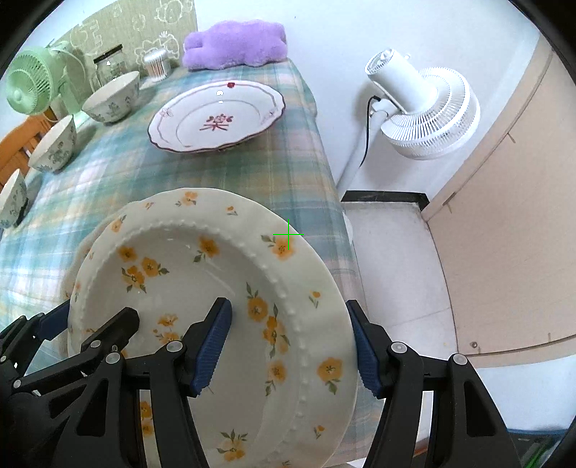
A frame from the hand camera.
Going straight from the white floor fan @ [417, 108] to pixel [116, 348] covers 0.59 m.
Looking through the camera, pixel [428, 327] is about 0.85 m away.
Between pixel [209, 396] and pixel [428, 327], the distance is 1.08 m.
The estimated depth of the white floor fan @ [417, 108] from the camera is 0.35 m.
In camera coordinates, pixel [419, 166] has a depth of 0.83 m.
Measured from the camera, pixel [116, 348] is 0.09 m away.
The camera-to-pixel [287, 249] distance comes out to 0.10 m.
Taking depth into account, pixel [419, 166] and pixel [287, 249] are 1.01 m apart.
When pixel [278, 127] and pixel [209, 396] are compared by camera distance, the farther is pixel [278, 127].
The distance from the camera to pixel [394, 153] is 0.76 m.
